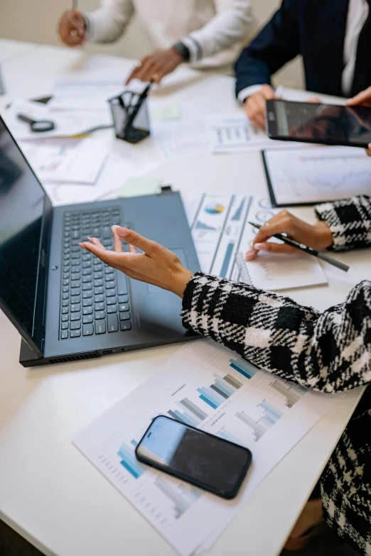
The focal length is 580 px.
Prompt: Using depth, how far is the black smartphone on paper at (195,456) from the black pen at (308,250) in millimetres? A rough figure will do.
Response: Roughly 384 millimetres.

Prompt: Using depth, how far is point (73,453) from the laptop keyboard at (91,280) in millimetres? A rough figure will do.
Response: Roughly 281 millimetres.

Prompt: Using depth, how far is point (75,144) from point (91,475) in millimetres? A rough figure will do.
Response: Roughly 787 millimetres.

Prompt: i need the depth for the black pen at (308,250)
Answer in millimetres. A rough figure will do.
Response: The camera is 923 millimetres from the black pen at (308,250).

Prompt: Depth reading at the black smartphone on paper at (195,456) in millimetres? A rough figure will do.
Response: Roughly 716 millimetres.

